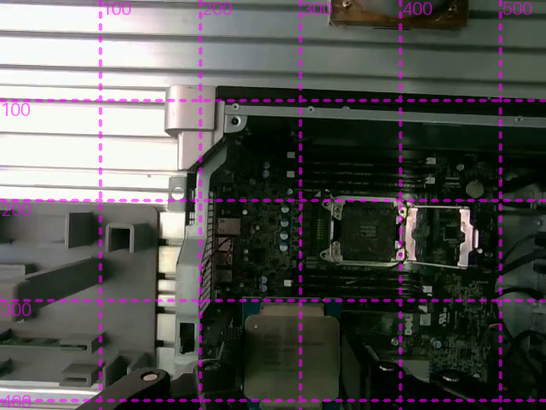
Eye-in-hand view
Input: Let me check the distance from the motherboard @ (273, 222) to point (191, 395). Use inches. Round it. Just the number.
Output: 11
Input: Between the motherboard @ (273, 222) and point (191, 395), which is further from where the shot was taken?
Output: motherboard @ (273, 222)
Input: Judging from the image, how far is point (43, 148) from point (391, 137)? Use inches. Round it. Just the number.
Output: 15
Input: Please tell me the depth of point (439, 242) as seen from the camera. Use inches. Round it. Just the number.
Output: 15
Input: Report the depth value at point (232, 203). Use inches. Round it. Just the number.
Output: 14
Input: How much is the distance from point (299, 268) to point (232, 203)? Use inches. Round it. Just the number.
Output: 4
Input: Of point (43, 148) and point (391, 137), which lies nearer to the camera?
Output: point (391, 137)
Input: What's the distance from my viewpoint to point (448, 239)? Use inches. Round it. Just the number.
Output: 15
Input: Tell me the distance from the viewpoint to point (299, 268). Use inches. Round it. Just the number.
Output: 15
